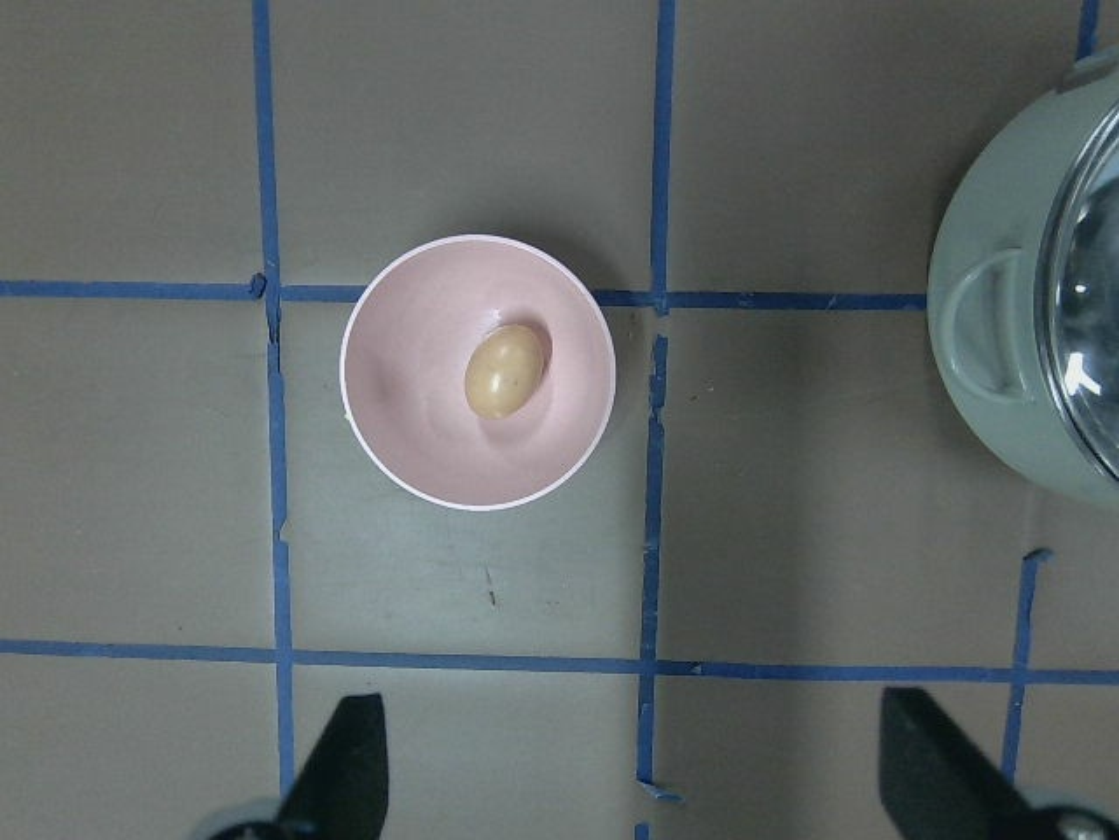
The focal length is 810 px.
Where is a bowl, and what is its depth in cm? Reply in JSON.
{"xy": [404, 422], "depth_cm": 48.0}
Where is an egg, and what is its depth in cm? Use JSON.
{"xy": [502, 371], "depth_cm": 46.8}
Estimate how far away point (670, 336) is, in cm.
49.6
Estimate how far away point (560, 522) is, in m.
0.517
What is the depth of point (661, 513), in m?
0.514
